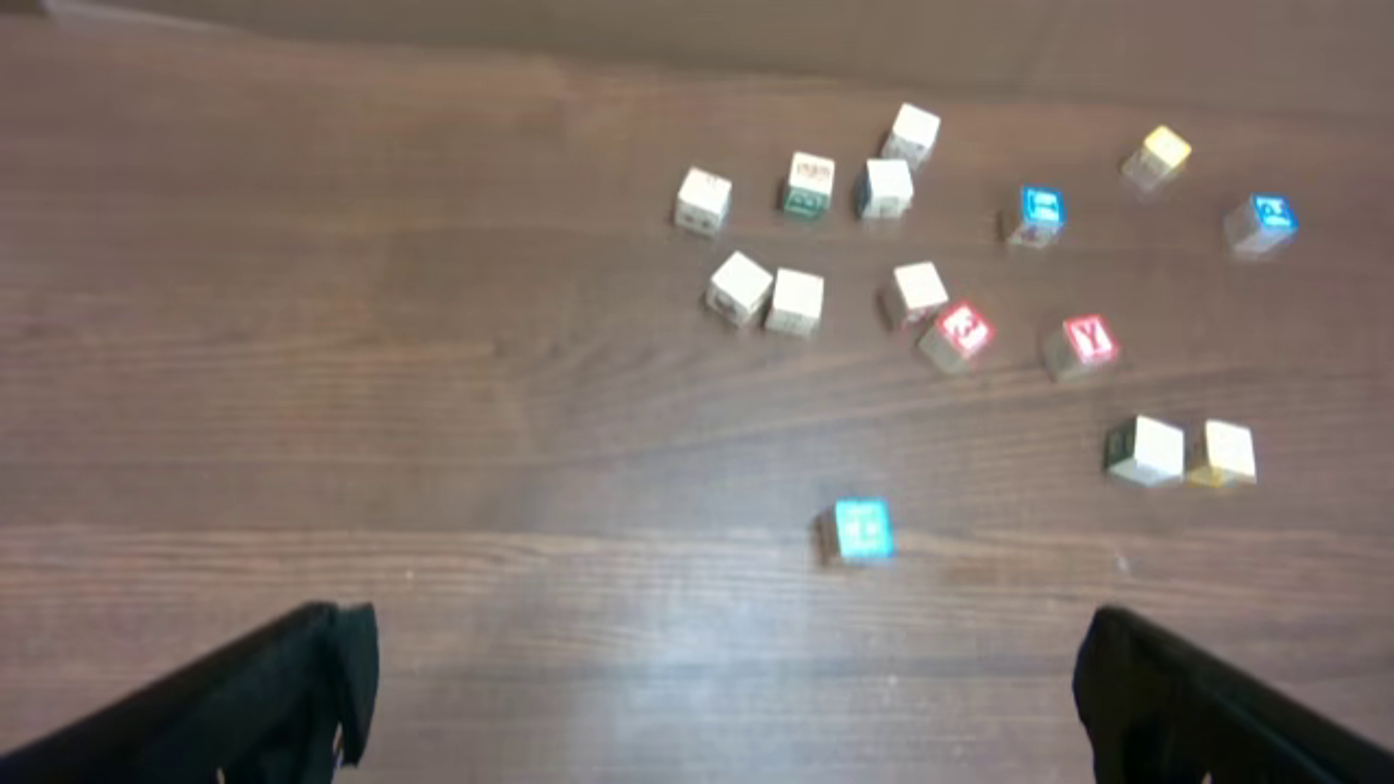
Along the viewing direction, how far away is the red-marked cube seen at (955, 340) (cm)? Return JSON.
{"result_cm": 45.9}
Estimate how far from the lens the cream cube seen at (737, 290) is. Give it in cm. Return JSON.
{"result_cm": 45.5}
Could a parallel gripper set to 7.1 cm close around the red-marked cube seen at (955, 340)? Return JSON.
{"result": true}
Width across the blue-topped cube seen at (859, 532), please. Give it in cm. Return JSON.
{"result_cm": 3.5}
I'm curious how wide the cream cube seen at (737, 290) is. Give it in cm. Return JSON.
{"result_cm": 3.7}
